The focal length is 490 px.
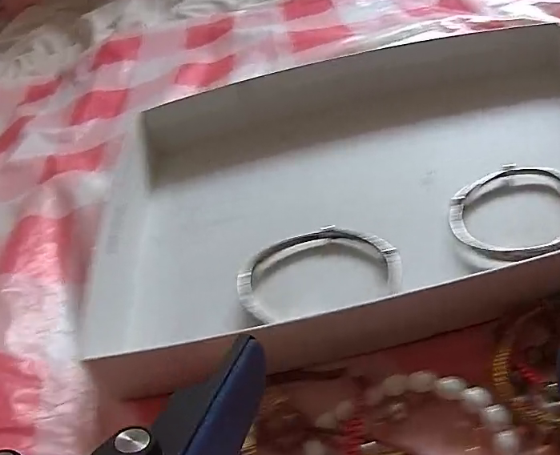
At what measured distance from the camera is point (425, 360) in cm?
18.0

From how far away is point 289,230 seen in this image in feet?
0.822

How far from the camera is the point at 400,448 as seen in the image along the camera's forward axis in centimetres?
15.7

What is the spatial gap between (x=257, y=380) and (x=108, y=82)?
17.50 inches

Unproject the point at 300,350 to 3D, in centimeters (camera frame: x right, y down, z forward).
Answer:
(0.7, 4.6, 18.4)

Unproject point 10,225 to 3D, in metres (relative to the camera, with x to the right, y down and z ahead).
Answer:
(-0.188, 0.000, 0.305)

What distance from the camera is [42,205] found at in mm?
307

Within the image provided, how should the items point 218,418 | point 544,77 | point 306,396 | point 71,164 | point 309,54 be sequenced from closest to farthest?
1. point 218,418
2. point 306,396
3. point 544,77
4. point 71,164
5. point 309,54

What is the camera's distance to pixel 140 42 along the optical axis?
53.7 centimetres

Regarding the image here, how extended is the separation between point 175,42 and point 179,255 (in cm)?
35.5

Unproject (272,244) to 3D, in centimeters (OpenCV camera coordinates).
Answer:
(-0.4, 0.8, 23.7)

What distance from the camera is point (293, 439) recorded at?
0.170 meters

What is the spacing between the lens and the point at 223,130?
316 mm

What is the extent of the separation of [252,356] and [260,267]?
124 mm

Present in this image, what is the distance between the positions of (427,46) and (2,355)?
11.76 inches

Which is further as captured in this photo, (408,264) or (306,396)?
(408,264)

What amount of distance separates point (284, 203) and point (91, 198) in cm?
13.2

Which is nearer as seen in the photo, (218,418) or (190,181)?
(218,418)

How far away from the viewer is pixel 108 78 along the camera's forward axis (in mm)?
486

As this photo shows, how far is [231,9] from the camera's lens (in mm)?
577

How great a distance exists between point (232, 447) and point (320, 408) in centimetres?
9.2

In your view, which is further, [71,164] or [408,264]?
[71,164]

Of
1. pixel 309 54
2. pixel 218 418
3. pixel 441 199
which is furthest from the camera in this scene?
pixel 309 54
